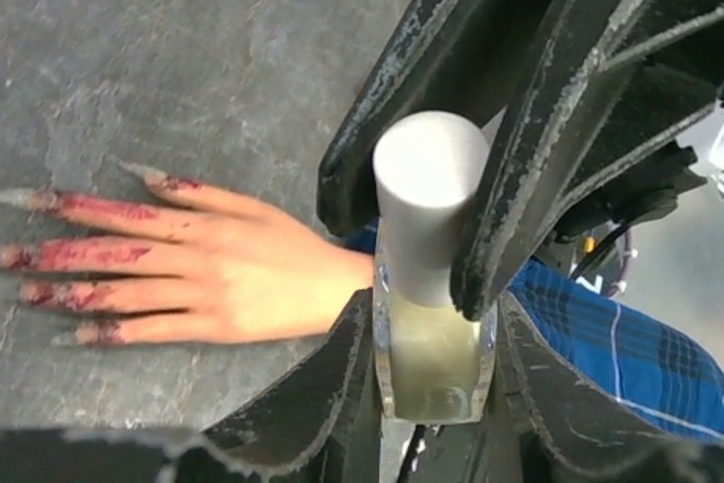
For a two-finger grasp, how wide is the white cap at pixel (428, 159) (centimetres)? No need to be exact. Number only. 1
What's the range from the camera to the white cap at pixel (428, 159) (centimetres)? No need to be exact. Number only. 9
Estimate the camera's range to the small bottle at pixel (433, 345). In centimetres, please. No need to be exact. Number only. 11
